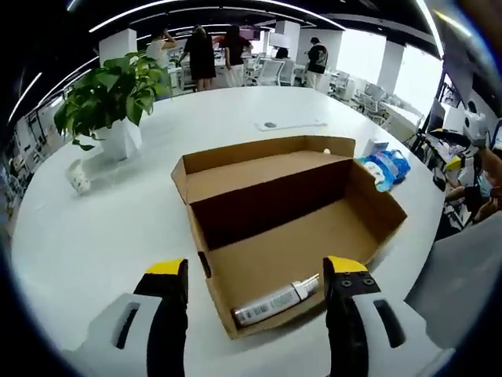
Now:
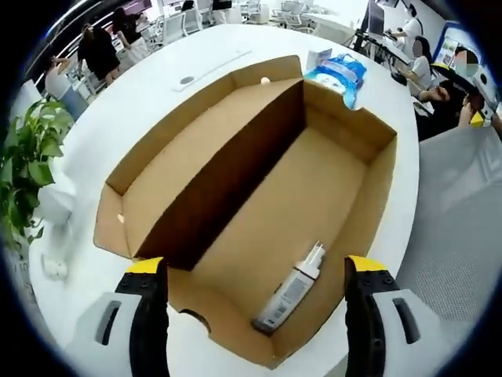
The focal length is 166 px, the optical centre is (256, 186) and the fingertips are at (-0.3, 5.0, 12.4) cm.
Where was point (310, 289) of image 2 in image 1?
[294, 306]
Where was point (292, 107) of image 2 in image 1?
[337, 178]
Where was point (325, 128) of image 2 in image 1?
[355, 202]
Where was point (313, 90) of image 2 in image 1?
[356, 170]
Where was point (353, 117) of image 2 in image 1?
[376, 196]
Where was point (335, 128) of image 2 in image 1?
[362, 203]
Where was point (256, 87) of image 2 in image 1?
[319, 154]
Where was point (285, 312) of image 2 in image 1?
[265, 313]
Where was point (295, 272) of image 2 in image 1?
[290, 287]
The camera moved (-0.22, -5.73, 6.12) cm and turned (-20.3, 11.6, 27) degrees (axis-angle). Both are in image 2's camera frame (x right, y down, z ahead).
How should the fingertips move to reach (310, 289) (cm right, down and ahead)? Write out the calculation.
In image 1: (294, 306)
Lens distortion: large, but it has little effect on this depth
With the camera's turn undone = (294, 306) rotated by (20.3, -11.6, -27) degrees = (286, 214)
Shift in y = 214 - 289 = -75 px
Pixels from centre = 214 - 186 = 28 px
Depth = (focal length × move down - pixels from centre × move ahead) / shift = (166 × (-5.73) - 28 × 6.12) / (-75) = (-951.18 - 171.36) / (-75) = -1122.54 / (-75) = 15.0 cm
Right of the camera ≈ 5.8 cm
Down from the camera ≈ 11.3 cm
Offset = (right, down, depth) - fingertips = (5.8, 11.3, 15.0) - (-0.3, 5.0, 12.4) = (6.1, 6.3, 2.6) cm
If I closed now, would that point be between the fingertips? no
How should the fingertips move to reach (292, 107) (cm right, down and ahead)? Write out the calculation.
In image 1: (337, 178)
Lens distortion: too large to triangulate
Estimated depth ≈ 20.8 cm
Right of the camera ≈ 4.9 cm
Down from the camera ≈ -11.0 cm
Offset = (right, down, depth) - fingertips = (4.9, -11.0, 20.8) - (-0.3, 5.0, 12.4) = (5.2, -16.0, 8.4) cm
If I closed now, would that point be between the fingertips? no
